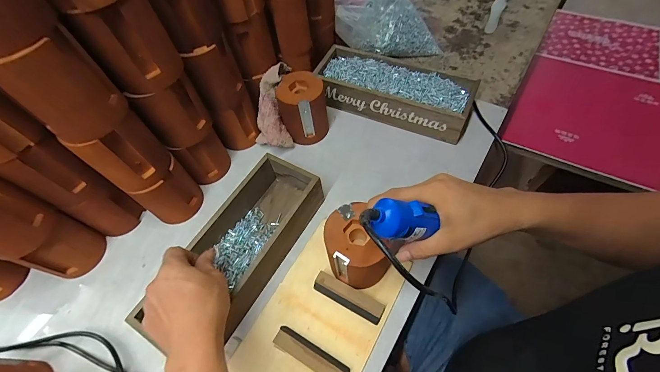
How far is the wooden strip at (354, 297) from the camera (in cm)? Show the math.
Edge pixels: (316, 277), (382, 316)
Actual size: about 9.9 cm
Apparent size = sqrt((382 - 316)^2 + (316 - 277)^2) = 77 px
Focal length: about 310 px
Depth = focal length * actual size / apparent size = 310 * 9.9 / 77 = 39.9 cm
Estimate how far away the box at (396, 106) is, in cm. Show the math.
Edge pixels: (314, 69), (470, 114)
Actual size: about 29.8 cm
Apparent size = sqrt((470 - 314)^2 + (114 - 69)^2) = 162 px
Depth = focal length * actual size / apparent size = 310 * 29.8 / 162 = 57.0 cm
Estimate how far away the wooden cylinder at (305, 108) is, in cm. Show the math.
Edge pixels: (297, 71), (307, 145)
Actual size: about 13.1 cm
Apparent size = sqrt((307 - 297)^2 + (145 - 71)^2) = 75 px
Depth = focal length * actual size / apparent size = 310 * 13.1 / 75 = 54.1 cm
